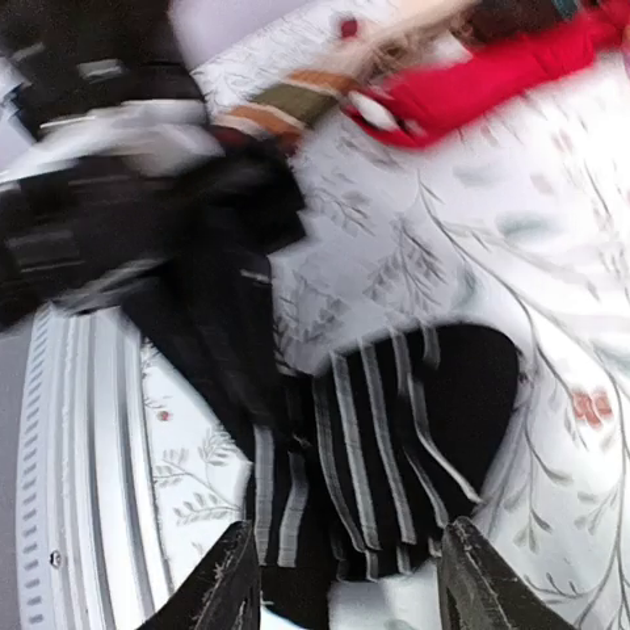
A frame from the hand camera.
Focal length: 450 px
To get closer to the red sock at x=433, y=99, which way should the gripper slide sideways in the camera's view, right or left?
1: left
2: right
2
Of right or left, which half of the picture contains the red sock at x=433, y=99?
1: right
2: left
1
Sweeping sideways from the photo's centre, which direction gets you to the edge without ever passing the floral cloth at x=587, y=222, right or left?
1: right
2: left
2
